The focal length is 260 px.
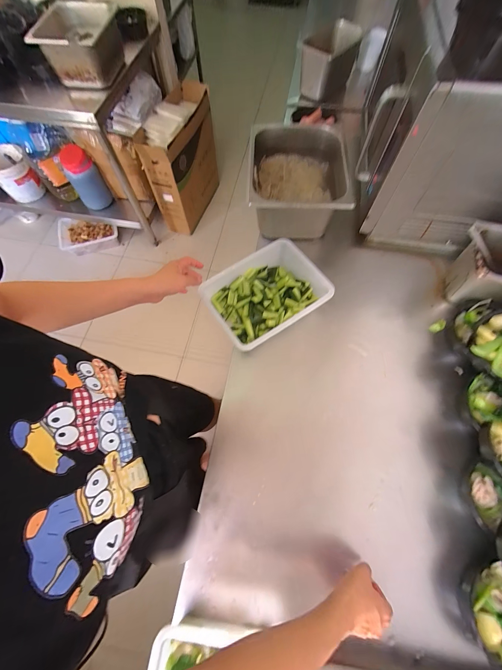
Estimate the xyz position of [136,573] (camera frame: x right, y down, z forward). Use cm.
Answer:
(-16.0, 33.5, 36.0)

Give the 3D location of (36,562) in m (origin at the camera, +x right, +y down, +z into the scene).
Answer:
(-0.136, 0.144, 0.162)

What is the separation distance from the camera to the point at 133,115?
143.5cm

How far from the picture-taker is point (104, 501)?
0.689 feet

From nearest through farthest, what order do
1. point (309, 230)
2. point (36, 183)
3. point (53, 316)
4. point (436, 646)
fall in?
point (53, 316)
point (436, 646)
point (309, 230)
point (36, 183)

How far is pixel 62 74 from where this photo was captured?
1063mm

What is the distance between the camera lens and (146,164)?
1427mm

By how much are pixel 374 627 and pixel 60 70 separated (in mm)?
1912

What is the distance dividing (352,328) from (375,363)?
104mm

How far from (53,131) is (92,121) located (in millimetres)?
703

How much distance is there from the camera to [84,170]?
146.6 cm

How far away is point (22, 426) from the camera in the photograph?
7.18 inches

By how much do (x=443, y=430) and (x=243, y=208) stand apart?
1653 millimetres

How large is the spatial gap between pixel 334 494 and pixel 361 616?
0.17 m

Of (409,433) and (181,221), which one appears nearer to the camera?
(409,433)

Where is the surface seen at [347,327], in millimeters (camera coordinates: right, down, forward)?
(248, -19, 656)

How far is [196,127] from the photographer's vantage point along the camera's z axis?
1317 millimetres

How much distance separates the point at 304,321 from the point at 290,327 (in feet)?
0.13

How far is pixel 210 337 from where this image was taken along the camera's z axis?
1.43 m

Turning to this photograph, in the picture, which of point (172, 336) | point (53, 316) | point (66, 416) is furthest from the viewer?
point (172, 336)

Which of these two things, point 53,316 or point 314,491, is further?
point 314,491

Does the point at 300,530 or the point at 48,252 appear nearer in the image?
the point at 300,530

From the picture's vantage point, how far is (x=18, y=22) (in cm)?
110.4
